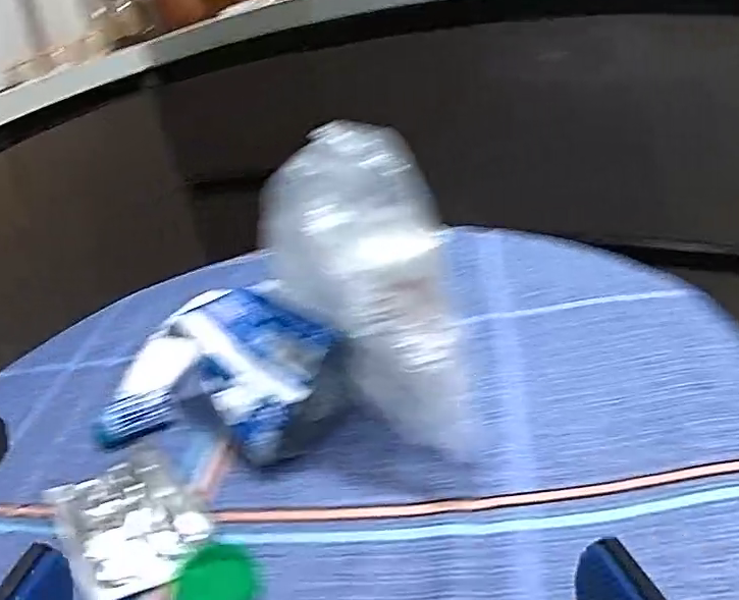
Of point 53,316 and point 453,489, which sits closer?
point 453,489

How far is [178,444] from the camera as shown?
0.326 meters

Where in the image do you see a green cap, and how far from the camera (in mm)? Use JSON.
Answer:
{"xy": [216, 586], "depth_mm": 229}

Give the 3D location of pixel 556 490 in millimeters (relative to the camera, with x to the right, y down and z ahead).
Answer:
(78, 77, 243)

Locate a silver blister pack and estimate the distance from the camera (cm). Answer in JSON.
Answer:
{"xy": [127, 523], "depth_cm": 25.9}

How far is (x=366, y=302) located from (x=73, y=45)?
56.65 inches

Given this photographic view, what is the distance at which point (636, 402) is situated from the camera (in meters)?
0.280

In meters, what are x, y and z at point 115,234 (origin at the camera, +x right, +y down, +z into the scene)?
(-0.452, -0.125, 1.060)

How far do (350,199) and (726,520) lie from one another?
20.1 centimetres

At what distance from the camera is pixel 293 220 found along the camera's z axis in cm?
27.7

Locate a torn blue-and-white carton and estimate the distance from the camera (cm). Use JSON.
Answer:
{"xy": [245, 375], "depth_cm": 30.7}

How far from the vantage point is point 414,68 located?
85.2cm

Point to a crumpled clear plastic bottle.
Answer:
(377,273)

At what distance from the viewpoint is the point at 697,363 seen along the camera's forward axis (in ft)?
0.964

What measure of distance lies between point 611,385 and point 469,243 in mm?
214

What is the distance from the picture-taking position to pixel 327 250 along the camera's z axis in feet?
0.862

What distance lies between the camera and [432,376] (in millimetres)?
252

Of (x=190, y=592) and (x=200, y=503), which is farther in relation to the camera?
(x=200, y=503)

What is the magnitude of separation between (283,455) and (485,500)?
0.334ft

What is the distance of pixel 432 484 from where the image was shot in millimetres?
264
